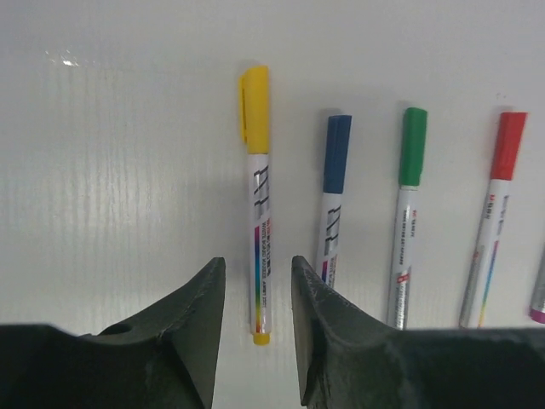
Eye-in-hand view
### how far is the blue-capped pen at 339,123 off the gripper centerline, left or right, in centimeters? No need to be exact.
4 centimeters right, approximately.

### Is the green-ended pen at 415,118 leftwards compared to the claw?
Nope.

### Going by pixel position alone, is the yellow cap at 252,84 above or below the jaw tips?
In the image, the yellow cap at 252,84 is above the jaw tips.

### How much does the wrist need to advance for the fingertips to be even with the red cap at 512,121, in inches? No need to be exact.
Approx. 3 inches.

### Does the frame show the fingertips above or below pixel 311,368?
The fingertips appear above pixel 311,368 in the frame.

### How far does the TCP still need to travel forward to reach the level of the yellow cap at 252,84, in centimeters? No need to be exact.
Approx. 7 centimeters.

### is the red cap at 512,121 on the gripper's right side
Yep.

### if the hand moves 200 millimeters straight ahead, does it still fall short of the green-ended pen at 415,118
Nope.

